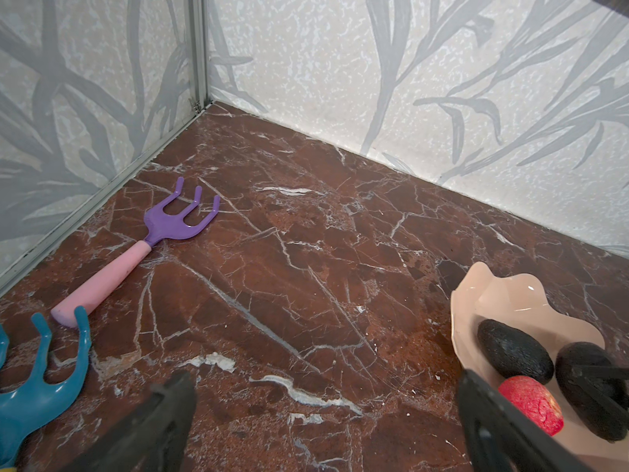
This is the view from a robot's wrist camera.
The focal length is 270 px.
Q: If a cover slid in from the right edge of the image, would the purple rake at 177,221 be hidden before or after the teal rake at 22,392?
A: Before.
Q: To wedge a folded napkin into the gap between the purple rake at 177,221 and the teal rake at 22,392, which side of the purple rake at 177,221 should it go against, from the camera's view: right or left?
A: Left.
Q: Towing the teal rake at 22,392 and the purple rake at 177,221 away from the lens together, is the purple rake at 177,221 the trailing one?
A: No.
